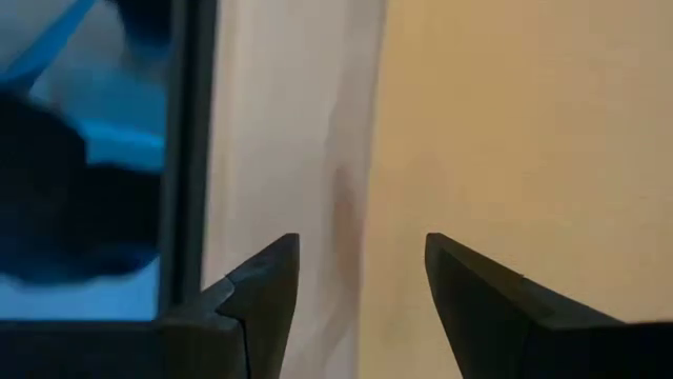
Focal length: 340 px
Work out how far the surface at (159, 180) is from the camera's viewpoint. Roughly 147 millimeters from the viewpoint.
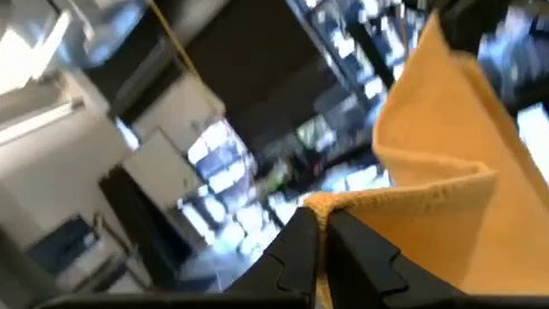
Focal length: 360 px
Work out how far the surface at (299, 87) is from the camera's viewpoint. Roughly 3173 millimeters from the viewpoint.
